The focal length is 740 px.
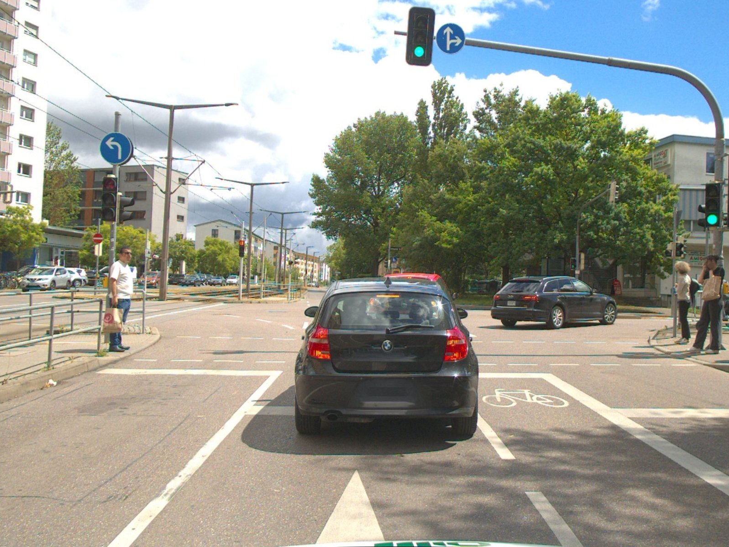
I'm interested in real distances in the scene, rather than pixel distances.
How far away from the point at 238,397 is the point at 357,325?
10.1 ft

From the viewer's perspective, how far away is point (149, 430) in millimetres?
7105

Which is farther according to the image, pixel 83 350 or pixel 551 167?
pixel 551 167

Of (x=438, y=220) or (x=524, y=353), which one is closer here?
(x=524, y=353)

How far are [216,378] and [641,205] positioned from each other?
115 ft

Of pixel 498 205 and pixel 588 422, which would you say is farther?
pixel 498 205

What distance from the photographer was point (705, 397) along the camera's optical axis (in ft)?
29.2

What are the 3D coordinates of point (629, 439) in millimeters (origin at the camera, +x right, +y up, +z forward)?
(2448, -1464, 6719)

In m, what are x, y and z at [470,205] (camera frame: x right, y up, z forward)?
(7.34, 4.49, 50.70)

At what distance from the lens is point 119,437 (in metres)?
6.75

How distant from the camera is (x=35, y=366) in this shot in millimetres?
11154

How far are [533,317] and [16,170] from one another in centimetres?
6874

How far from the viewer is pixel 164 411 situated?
790cm

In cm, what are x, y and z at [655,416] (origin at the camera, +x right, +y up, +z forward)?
(313, -147, 781)

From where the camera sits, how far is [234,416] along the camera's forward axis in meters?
7.68

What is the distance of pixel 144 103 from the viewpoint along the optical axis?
38.2 metres

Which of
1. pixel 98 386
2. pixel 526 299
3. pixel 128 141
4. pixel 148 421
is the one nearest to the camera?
pixel 148 421

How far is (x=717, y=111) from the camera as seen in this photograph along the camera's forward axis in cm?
1419

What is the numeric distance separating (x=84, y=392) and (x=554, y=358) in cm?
776

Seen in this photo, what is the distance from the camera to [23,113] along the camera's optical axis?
7621 cm

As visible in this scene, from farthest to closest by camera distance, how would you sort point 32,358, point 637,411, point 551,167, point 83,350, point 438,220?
point 438,220 → point 551,167 → point 83,350 → point 32,358 → point 637,411

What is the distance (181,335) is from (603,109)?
36348mm

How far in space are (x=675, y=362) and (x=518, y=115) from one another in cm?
4422
